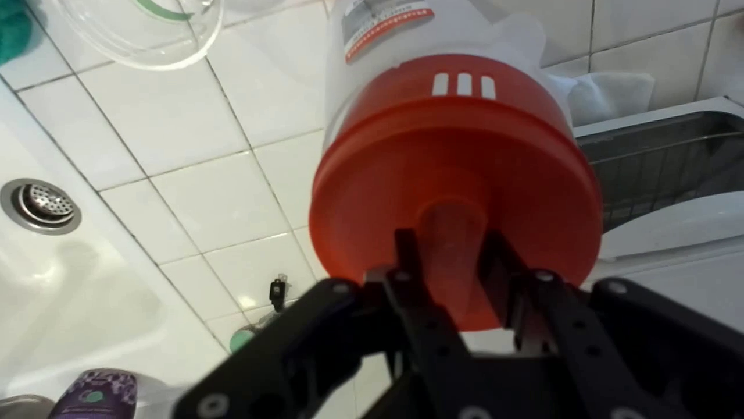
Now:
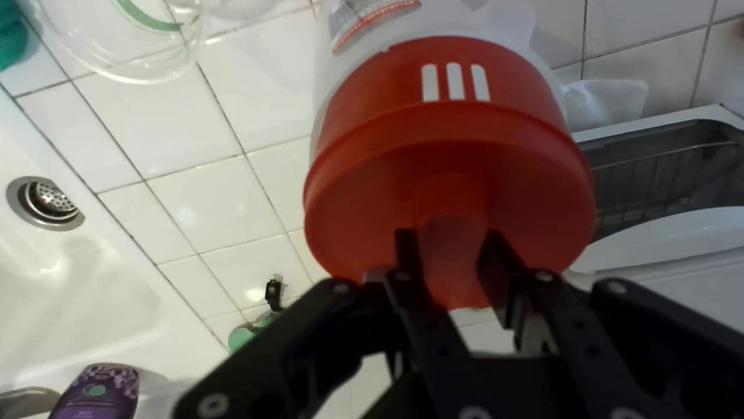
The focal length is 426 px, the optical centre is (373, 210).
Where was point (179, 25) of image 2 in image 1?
[189, 16]
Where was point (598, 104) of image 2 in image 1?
[605, 97]
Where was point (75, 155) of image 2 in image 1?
[77, 151]
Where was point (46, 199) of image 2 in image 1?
[40, 202]
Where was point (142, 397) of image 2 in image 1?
[140, 403]
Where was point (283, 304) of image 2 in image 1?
[286, 304]
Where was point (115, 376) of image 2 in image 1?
[112, 381]
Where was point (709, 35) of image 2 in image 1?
[713, 28]
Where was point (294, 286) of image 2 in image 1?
[299, 286]
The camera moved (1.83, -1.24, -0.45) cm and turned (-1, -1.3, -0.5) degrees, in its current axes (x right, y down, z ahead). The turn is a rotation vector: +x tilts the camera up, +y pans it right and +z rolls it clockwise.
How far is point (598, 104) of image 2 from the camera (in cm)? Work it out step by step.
Match in image 1: (605, 97)
Lens distortion: small
With the camera's turn undone = (605, 97) rotated by (1, 1.3, 0.5) degrees = (620, 90)
Shift in x = 620 − 598 = 22 px
Pixels from centre = 620 − 373 = 247 px
Depth = (focal length × move right − pixels from centre × move ahead) / shift = (426 × 1.83 − 247 × (-0.45)) / 22 = (779.58 − (-111.15)) / 22 = 890.73 / 22 = 40.5 cm
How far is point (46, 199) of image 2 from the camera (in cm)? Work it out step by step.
Match in image 1: (40, 202)
Lens distortion: small
With the camera's turn undone = (40, 202) rotated by (1, 1.3, 0.5) degrees = (55, 192)
Shift in x = 55 − 46 = 9 px, too small to triangulate
Estimated depth ≈ 72.1 cm
